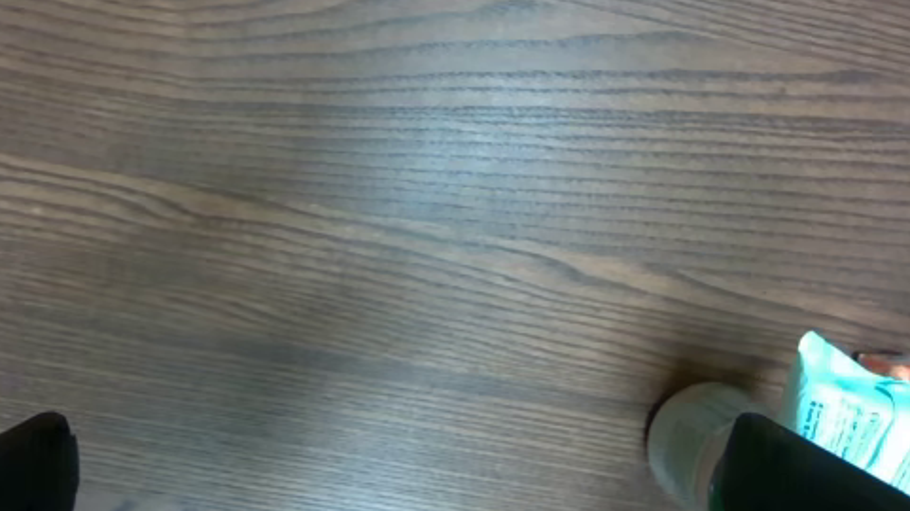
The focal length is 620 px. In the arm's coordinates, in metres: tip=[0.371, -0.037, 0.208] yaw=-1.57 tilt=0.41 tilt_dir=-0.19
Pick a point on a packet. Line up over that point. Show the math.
Packet: at (903, 428)
Where the gripper would land: (351, 273)
Error right in the picture ~ 0.194 m
Error up in the picture ~ -0.041 m
Picture right, in the arm's axes = (cos(yaw), sin(yaw)) = (cos(-1.57), sin(-1.57)) = (0.001, -1.000)
Picture up, in the arm's axes = (-sin(yaw), cos(yaw)) = (1.000, 0.001)
Move = error right * picture right + error up * picture up = 0.194 * (0.001, -1.000) + (-0.041) * (1.000, 0.001) = (-0.041, -0.194) m
Target = tip + move = (0.371, -0.037) + (-0.041, -0.194) = (0.330, -0.231) m
Length of the move = sqrt((-0.041)**2 + (-0.194)**2) = 0.198 m
Lined up to begin with (within 0.02 m)? 0.198 >= 0.02, so no
